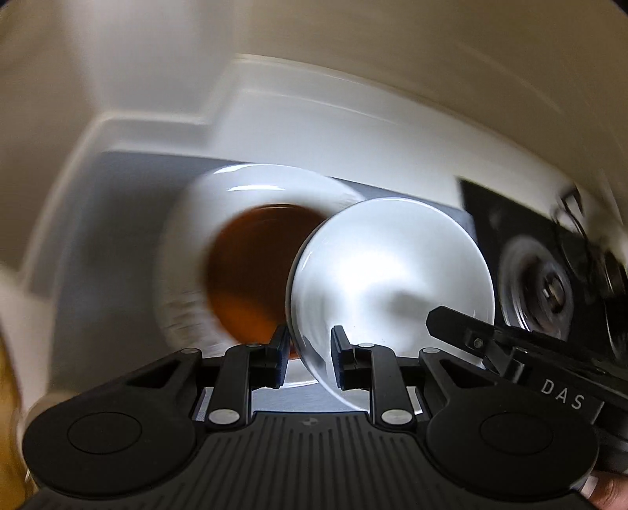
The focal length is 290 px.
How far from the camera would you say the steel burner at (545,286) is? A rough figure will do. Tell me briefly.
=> About 34 cm from the camera.
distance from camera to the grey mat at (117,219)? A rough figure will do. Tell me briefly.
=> About 27 cm.
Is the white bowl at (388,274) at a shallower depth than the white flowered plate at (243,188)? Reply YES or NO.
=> YES.
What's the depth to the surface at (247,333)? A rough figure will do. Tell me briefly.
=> About 25 cm.
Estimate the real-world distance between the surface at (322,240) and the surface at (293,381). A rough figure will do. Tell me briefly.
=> My estimate is 16 cm.
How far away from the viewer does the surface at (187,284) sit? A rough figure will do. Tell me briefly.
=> The surface at (187,284) sits about 25 cm away.
